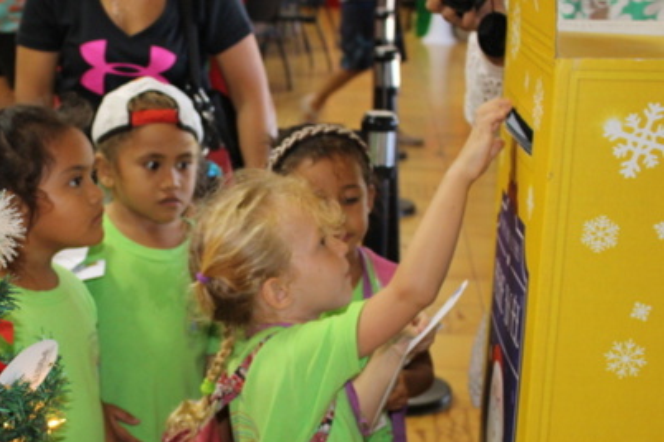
Does the child in green t-shirt at [146, 259] appear deeper in the image than the paper slip in hand at [420, 338]? True or false? -> true
In this picture, how far from the camera is the spot at pixel [607, 394]? In cm, please. Number only. -> 200
Checking: how far is the blue sticker on kiosk at [502, 362] from my camera right now? In cm, please. Number only. -> 224
What's the spatial distance between the child in green t-shirt at [146, 259] and the blue sticker on kiosk at [502, 362]? In cm, please. Number only. -> 68
quick q: the white baseball cap at [129, 119] under 200cm from the cam? True or false? -> false
